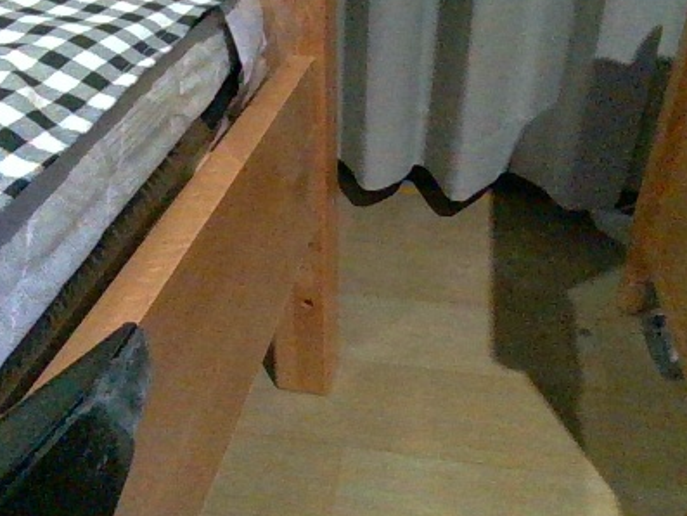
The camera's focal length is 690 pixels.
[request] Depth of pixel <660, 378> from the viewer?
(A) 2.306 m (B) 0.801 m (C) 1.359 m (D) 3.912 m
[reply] (B) 0.801 m
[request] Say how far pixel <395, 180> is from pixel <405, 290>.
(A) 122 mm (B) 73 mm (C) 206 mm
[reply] (C) 206 mm
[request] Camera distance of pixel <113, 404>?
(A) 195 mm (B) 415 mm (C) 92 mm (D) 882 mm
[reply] (C) 92 mm
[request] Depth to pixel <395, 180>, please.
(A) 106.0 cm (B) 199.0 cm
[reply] (A) 106.0 cm
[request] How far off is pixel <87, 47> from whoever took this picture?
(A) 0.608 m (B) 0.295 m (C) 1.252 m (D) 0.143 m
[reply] (B) 0.295 m
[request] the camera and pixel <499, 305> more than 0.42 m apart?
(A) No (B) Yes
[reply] (B) Yes
